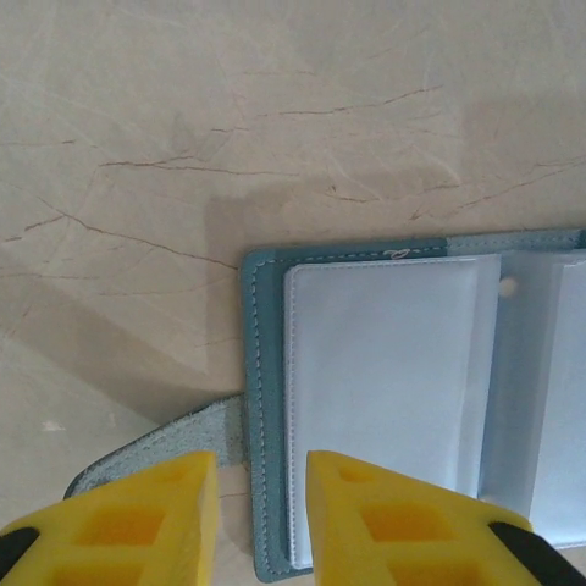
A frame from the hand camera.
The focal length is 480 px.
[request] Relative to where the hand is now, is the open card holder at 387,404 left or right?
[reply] right
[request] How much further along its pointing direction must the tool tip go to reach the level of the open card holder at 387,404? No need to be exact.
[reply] 0.04 meters
